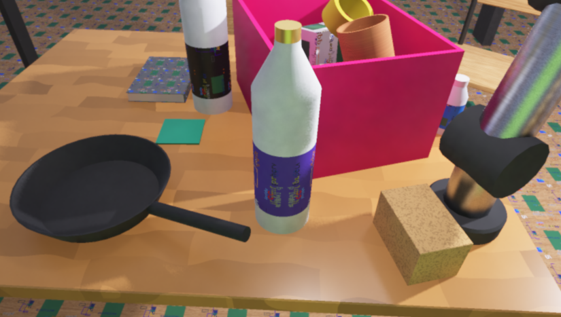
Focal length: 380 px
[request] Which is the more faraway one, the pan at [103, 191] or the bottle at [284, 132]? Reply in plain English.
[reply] Ranking the pan at [103, 191] and the bottle at [284, 132] by depth, the farther comes out as the pan.
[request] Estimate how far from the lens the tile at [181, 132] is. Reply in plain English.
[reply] The distance between the lens and the tile at [181, 132] is 792 millimetres.
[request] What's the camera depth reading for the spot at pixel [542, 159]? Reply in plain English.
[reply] From where the picture was taken, the spot at pixel [542, 159] is about 511 millimetres away.
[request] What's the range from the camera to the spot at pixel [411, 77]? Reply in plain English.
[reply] The spot at pixel [411, 77] appears at a camera distance of 611 millimetres.
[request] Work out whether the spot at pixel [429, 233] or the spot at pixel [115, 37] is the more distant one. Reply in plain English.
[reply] Comparing how far the spot at pixel [429, 233] and the spot at pixel [115, 37] are from the camera, the farther is the spot at pixel [115, 37].
